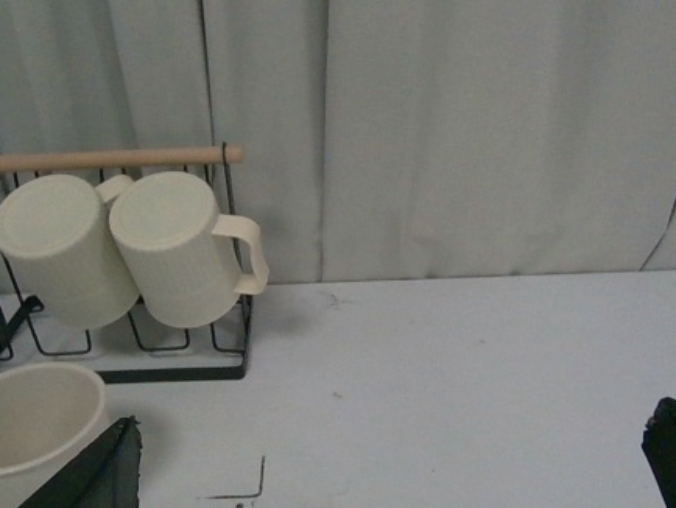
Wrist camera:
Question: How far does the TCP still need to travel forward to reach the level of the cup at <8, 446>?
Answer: About 8.5 in

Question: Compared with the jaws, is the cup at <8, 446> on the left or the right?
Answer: Left

